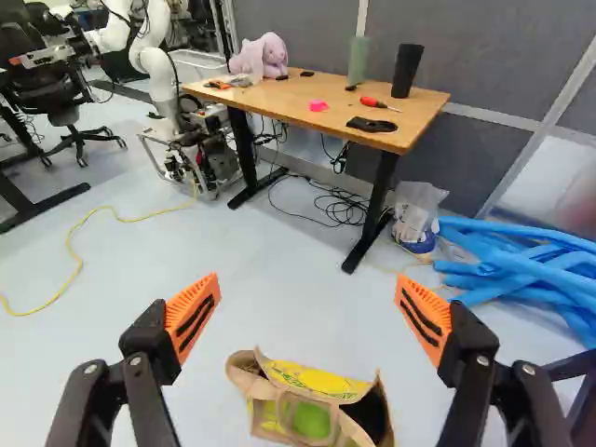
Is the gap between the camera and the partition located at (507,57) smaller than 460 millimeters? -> no
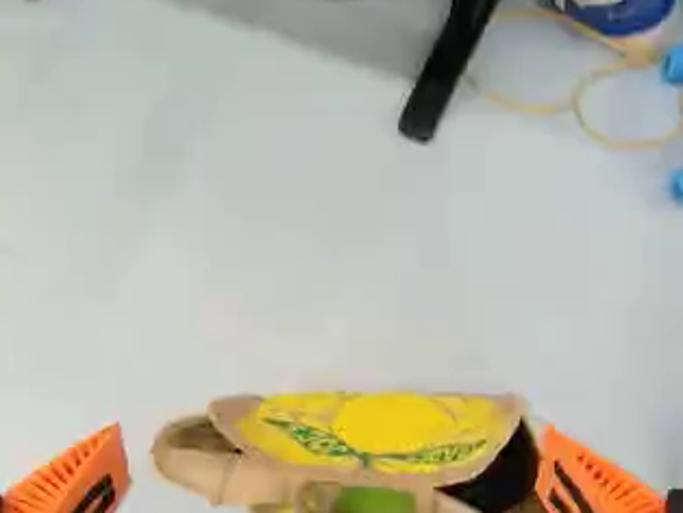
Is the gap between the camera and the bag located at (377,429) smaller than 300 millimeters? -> no
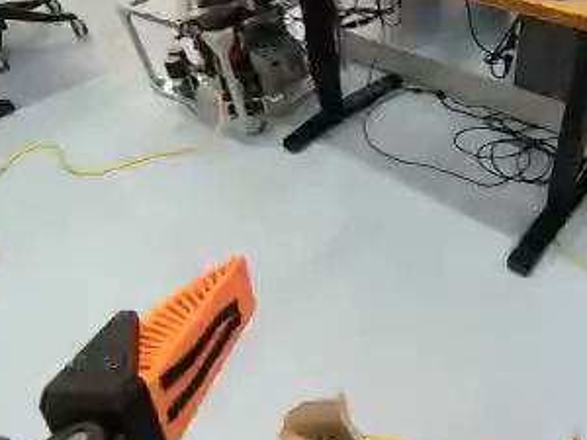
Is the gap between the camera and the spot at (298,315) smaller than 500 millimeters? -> no
